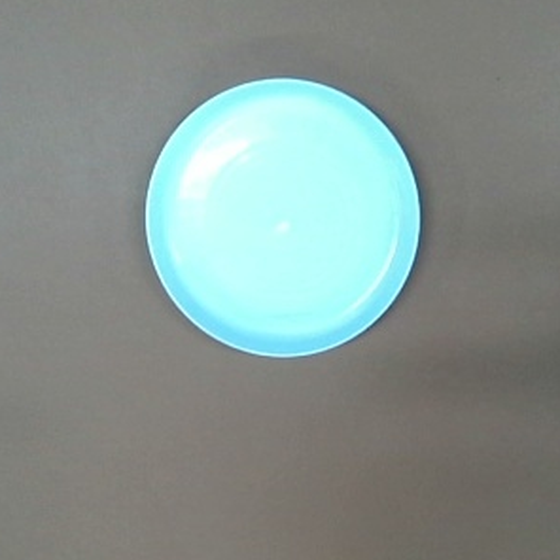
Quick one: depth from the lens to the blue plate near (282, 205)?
Approx. 0.50 m

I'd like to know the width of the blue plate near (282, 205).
Approx. 0.19 m

